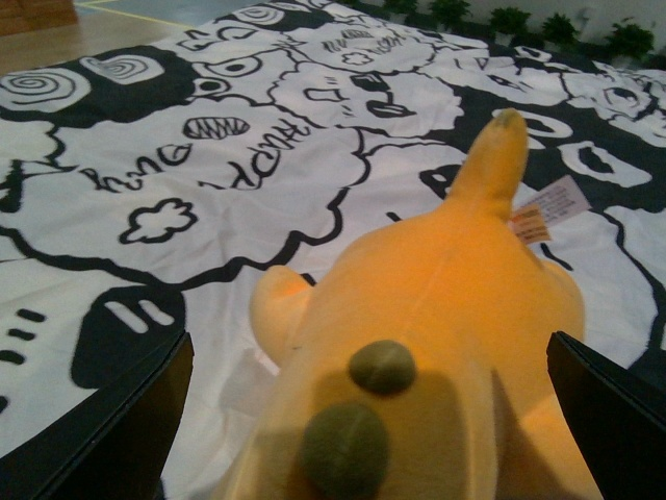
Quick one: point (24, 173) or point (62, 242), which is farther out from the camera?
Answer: point (24, 173)
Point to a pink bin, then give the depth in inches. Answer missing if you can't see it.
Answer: missing
